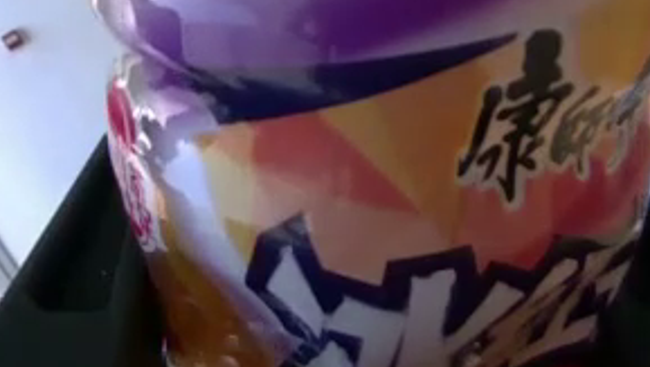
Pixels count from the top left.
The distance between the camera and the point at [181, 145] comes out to 68 mm.
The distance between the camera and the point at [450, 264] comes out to 70 mm.
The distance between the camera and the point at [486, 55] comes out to 61 mm.
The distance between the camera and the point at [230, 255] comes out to 72 mm.
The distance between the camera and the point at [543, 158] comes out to 67 mm.
